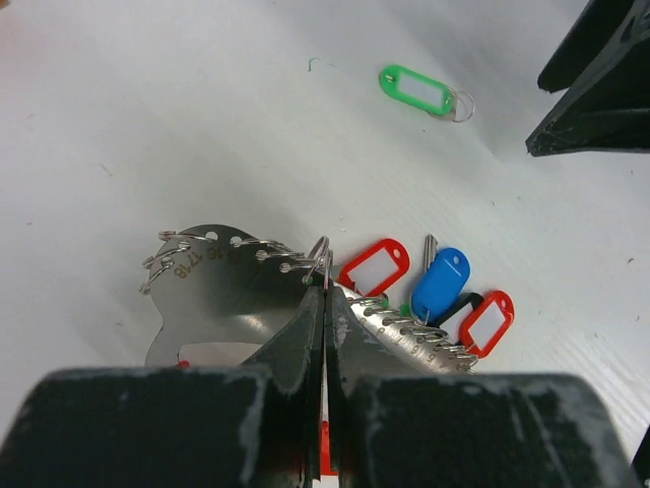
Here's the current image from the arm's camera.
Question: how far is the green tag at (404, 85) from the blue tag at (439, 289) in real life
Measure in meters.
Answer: roughly 0.122 m

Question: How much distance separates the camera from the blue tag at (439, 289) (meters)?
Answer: roughly 0.209 m

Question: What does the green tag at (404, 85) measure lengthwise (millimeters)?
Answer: roughly 50 mm

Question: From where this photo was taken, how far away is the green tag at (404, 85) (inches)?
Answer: roughly 9.3 in

